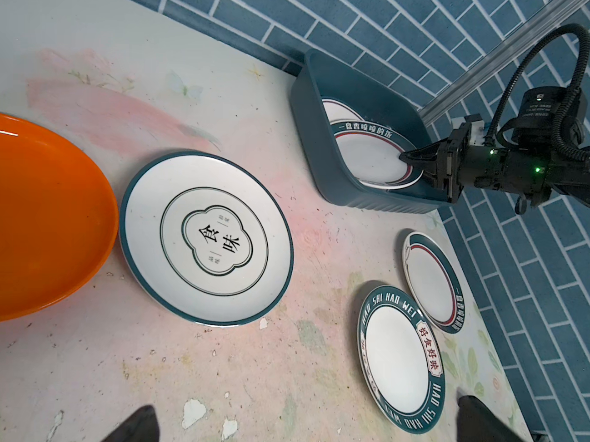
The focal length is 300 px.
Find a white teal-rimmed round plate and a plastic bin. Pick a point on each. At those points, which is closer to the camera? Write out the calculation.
White teal-rimmed round plate: pixel (207, 247), depth ≈ 31.4 cm
Plastic bin: pixel (326, 79), depth ≈ 53.4 cm
Depths: 31.4 < 53.4
Answer: white teal-rimmed round plate
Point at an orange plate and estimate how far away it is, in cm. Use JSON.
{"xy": [2, 211], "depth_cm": 22.3}
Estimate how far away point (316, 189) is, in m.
0.469
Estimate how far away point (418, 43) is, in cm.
60.5
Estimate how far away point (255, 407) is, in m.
0.287
